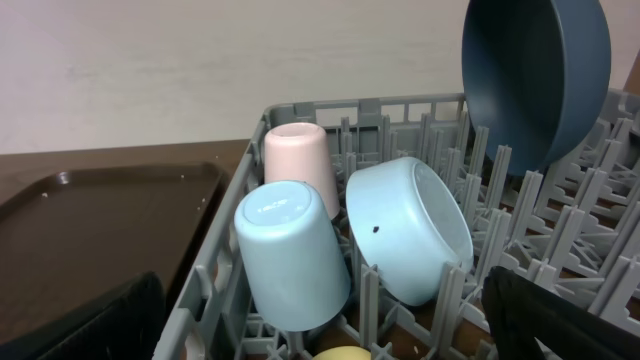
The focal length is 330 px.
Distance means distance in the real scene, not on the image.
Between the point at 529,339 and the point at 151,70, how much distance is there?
2.073 ft

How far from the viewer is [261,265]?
0.194 metres

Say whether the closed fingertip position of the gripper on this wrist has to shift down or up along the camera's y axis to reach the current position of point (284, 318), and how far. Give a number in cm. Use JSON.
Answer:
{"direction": "down", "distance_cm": 5.8}

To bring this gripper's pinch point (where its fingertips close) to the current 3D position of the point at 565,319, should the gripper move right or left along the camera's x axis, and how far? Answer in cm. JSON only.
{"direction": "right", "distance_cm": 4.9}

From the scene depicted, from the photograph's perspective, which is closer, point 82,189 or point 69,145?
point 82,189

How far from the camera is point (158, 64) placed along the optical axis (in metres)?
0.553

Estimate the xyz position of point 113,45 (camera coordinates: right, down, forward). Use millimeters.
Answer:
(-341, -223, 539)

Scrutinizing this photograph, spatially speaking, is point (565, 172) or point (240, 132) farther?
point (240, 132)

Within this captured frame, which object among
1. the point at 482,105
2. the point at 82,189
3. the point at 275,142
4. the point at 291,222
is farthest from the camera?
the point at 82,189

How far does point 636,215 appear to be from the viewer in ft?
0.817

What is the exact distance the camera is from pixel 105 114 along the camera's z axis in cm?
59.8

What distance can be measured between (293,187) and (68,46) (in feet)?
1.856

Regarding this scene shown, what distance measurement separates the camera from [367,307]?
0.212m

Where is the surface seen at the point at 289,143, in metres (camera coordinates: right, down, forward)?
(-0.023, -0.030, 0.278)

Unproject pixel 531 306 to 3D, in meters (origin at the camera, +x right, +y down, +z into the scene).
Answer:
(0.047, 0.028, 0.070)

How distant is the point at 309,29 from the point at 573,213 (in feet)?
1.454

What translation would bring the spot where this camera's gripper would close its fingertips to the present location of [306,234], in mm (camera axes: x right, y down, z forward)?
(-6, -2, 94)

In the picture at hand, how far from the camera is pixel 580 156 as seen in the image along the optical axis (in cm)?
44.4

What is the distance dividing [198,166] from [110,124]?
0.235 m

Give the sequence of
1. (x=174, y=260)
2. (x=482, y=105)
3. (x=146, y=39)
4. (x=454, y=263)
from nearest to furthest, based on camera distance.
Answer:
(x=454, y=263) → (x=174, y=260) → (x=482, y=105) → (x=146, y=39)

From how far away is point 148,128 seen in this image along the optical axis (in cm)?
61.1

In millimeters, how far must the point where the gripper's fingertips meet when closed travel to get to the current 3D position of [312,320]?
137

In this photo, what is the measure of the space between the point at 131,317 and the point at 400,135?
0.444 m

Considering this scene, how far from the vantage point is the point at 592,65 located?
0.225 meters

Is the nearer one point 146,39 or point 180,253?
point 180,253

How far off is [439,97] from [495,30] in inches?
4.58

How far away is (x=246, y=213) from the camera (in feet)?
0.658
